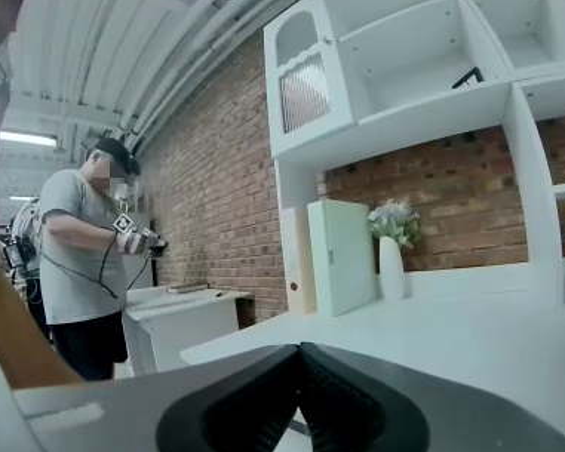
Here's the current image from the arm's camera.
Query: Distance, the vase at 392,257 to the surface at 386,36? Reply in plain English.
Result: About 706 mm.
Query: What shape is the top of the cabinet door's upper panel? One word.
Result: Arched
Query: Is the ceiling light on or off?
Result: The ceiling light is on.
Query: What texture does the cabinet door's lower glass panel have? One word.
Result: Ribbed
